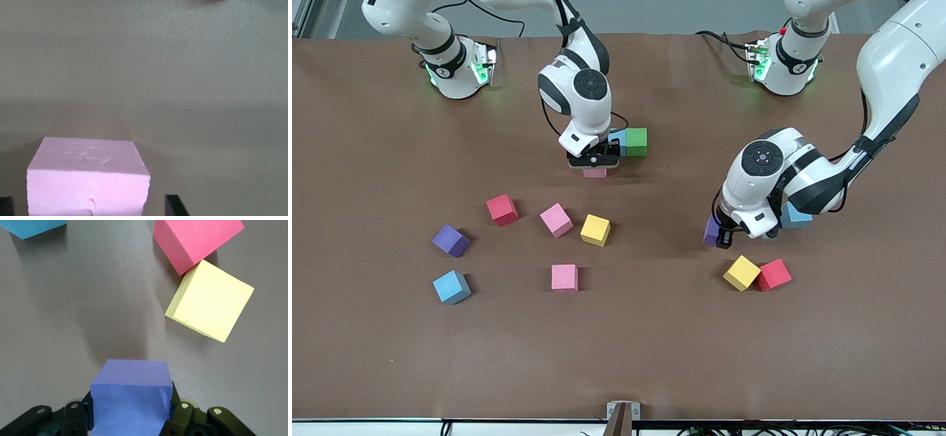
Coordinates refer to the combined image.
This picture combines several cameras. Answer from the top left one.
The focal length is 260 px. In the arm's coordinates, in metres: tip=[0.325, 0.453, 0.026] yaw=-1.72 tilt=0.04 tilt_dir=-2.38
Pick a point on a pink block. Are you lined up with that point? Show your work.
Pink block: at (89, 202)
Going straight down, the gripper lands at: (89, 200)
Error right in the picture ≈ 0.001 m
Error up in the picture ≈ 0.017 m
Picture right, in the arm's axes = (cos(yaw), sin(yaw)) = (cos(-1.72), sin(-1.72)) = (-0.149, -0.989)
Picture up, in the arm's axes = (-sin(yaw), cos(yaw)) = (0.989, -0.149)
Move = error right * picture right + error up * picture up = 0.001 * (-0.149, -0.989) + 0.017 * (0.989, -0.149) = (0.017, -0.004) m
Goal = tip + move = (0.325, 0.453) + (0.017, -0.004) = (0.342, 0.449) m
Distance to move = sqrt(0.017^2 + (-0.004)^2) = 0.017 m
Lined up (within 0.02 m)? 0.017 < 0.02, so yes
